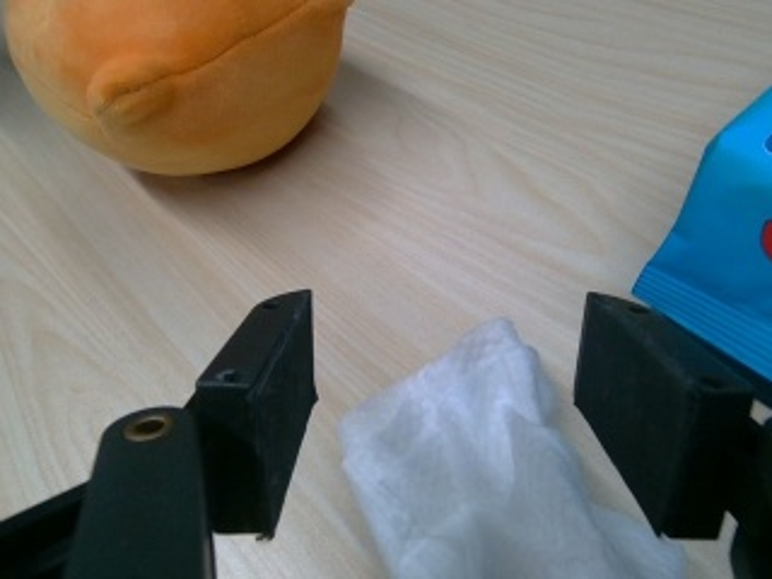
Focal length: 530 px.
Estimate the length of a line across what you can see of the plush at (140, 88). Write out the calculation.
Real size ≈ 11.5 cm
Endpoints: (27, 88), (326, 88)
Apparent size = 326 − 27 = 299 px
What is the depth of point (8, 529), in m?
0.059
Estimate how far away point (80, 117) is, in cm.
19.5
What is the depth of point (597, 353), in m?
0.095
